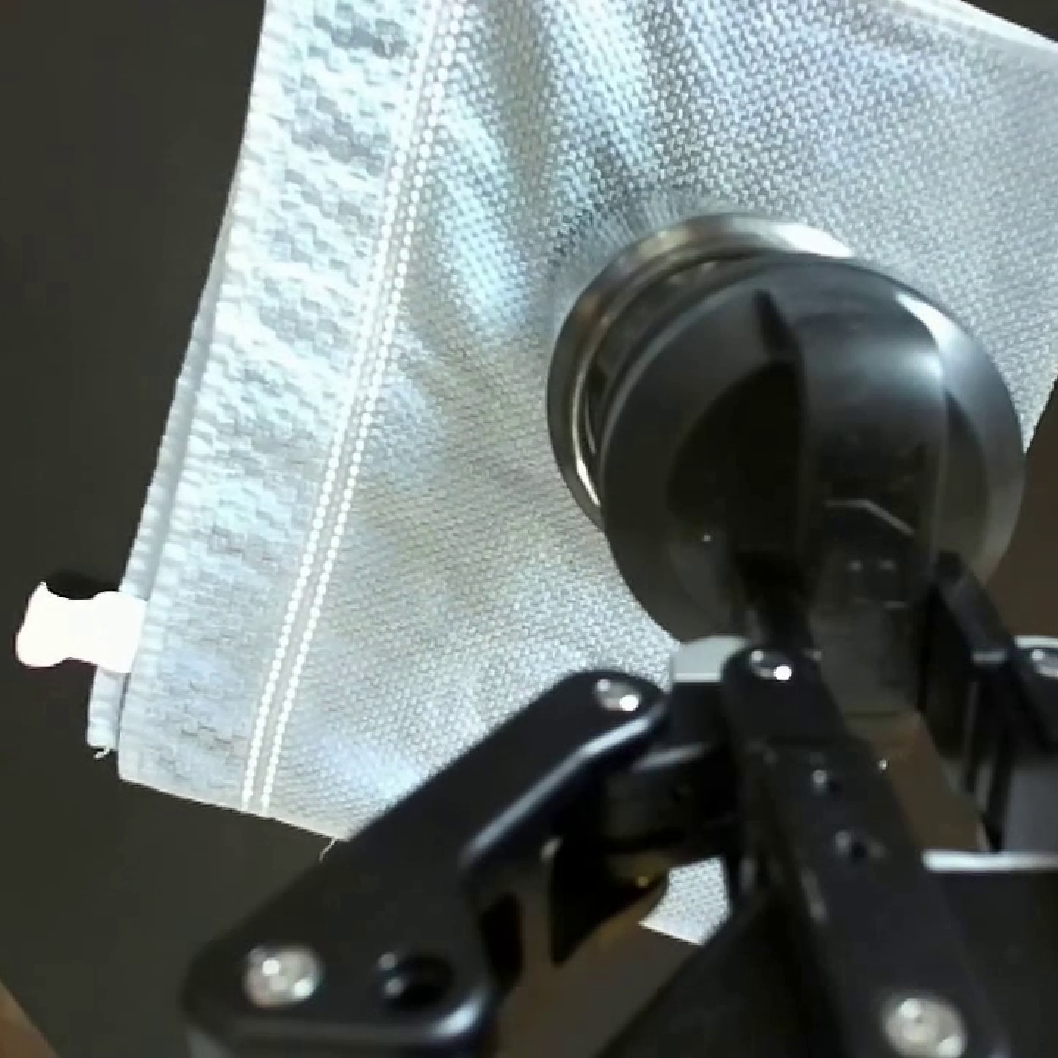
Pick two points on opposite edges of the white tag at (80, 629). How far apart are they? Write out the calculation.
True size: about 4.6 cm
Edge pixels: (22, 623), (138, 635)
Apparent size = sqrt((138 - 22)^2 + (635 - 623)^2) = 117 px
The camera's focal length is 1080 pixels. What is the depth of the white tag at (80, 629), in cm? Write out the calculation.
Distance = focal length * true size / apparent size = 1080 * 4.6 / 117 = 42.5 cm
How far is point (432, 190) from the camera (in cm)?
40.5
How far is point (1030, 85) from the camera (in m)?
0.409
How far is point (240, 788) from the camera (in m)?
0.474
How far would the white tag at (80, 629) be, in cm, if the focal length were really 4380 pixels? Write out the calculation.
Distance = focal length * true size / apparent size = 4380 * 4.6 / 117 = 172.2 cm
